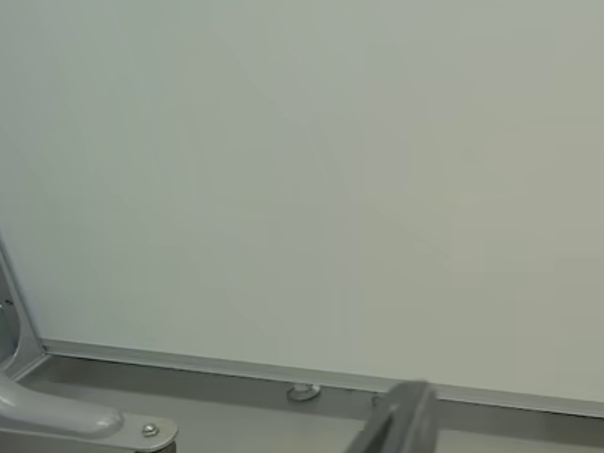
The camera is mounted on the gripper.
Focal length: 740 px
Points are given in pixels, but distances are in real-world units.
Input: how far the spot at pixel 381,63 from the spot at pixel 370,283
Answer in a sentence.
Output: The spot at pixel 381,63 and the spot at pixel 370,283 are 0.220 meters apart.
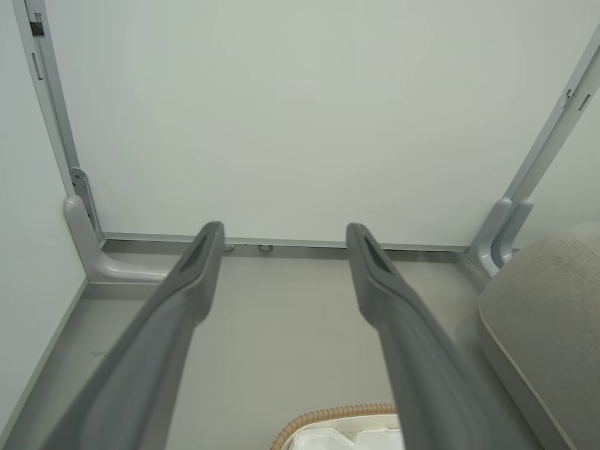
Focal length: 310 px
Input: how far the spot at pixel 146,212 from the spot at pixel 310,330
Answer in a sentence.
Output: The spot at pixel 146,212 and the spot at pixel 310,330 are 0.439 meters apart.
